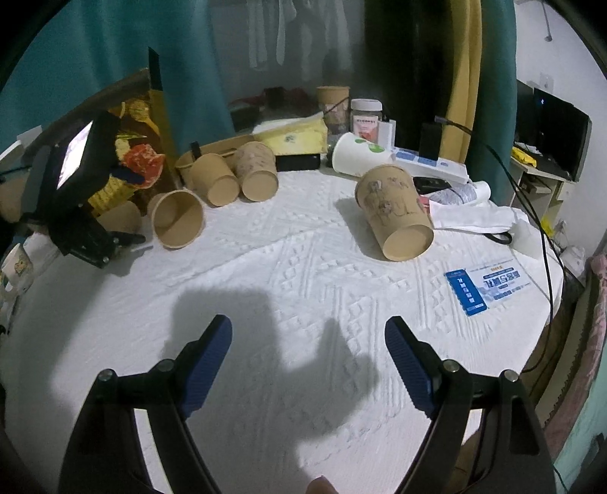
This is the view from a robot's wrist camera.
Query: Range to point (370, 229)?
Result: 27.0 cm.
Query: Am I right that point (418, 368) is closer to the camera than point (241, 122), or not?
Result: Yep.
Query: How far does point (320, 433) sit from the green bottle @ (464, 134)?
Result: I don't see a green bottle.
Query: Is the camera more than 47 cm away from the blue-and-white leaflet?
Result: Nope.
